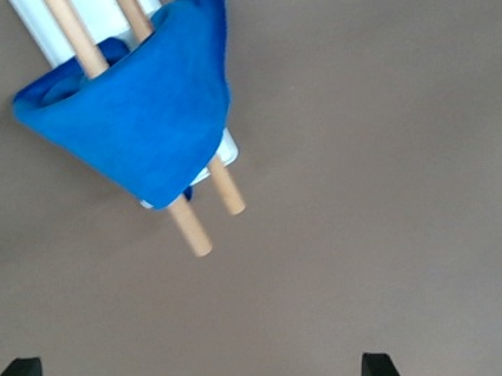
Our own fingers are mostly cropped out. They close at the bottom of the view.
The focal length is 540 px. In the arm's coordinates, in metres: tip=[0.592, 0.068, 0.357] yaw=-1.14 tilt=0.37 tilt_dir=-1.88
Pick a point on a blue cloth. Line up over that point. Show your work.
Blue cloth: pixel (146, 121)
Going straight down, the gripper lands at: (131, 151)
Offset right in the picture: about 0.013 m
Offset up in the picture: about 0.021 m
Picture right, in the arm's axes = (cos(yaw), sin(yaw)) = (cos(-1.14), sin(-1.14)) = (0.418, -0.909)
Picture up, in the arm's axes = (-sin(yaw), cos(yaw)) = (0.909, 0.418)
Move = offset right * picture right + offset up * picture up = 0.013 * (0.418, -0.909) + 0.021 * (0.909, 0.418) = (0.025, -0.003) m
Target = tip + move = (0.592, 0.068) + (0.025, -0.003) = (0.617, 0.065) m
Distance to move = sqrt(0.025^2 + (-0.003)^2) = 0.025 m
Lined up before the move (within 0.02 m)? 0.025 >= 0.02, so no
